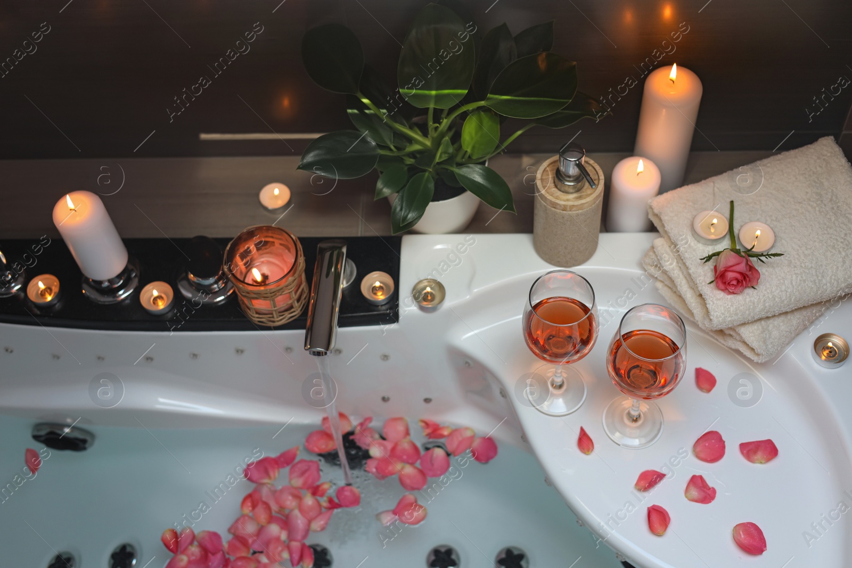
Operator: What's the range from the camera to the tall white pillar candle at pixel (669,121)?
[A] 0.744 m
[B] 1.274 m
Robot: B
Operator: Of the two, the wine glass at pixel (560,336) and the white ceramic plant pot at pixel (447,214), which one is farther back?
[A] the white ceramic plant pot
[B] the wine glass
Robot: A
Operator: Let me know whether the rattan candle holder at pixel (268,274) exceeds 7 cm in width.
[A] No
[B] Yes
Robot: B
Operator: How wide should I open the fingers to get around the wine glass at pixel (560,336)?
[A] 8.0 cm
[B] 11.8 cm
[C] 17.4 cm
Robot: A
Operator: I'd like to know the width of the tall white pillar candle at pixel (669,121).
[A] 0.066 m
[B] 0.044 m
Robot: A
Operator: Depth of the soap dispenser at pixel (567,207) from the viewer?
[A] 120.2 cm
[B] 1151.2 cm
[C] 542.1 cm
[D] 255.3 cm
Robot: A
